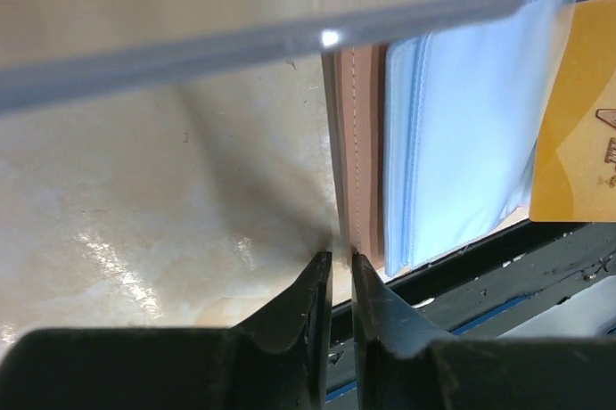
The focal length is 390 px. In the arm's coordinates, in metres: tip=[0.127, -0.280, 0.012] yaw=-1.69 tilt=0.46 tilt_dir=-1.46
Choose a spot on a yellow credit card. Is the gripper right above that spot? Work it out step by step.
Yellow credit card: at (614, 176)
Spot straight below the gripper: (334, 257)
Gap right in the picture ≈ 0.099 m
Gap up in the picture ≈ 0.030 m
Picture right, in the arm's axes = (cos(yaw), sin(yaw)) = (cos(-1.69), sin(-1.69)) = (-0.119, -0.993)
Picture up, in the arm's axes = (-sin(yaw), cos(yaw)) = (0.993, -0.119)
Move = gap right · picture right + gap up · picture up = 0.099 · (-0.119, -0.993) + 0.030 · (0.993, -0.119) = (0.018, -0.102) m
Goal = tip + move = (0.127, -0.280) + (0.018, -0.102) = (0.145, -0.382) m
Length of the move = √(0.018² + (-0.102)²) = 0.104 m
Lined up (within 0.02 m)? 0.104 ≥ 0.02, so no
